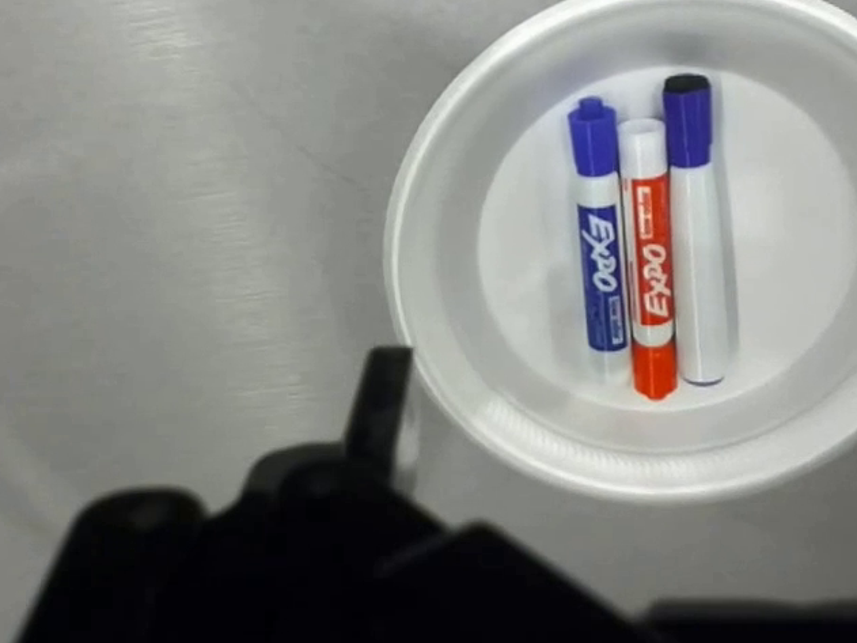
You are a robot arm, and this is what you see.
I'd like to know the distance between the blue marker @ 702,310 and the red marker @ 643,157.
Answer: 7.1 centimeters
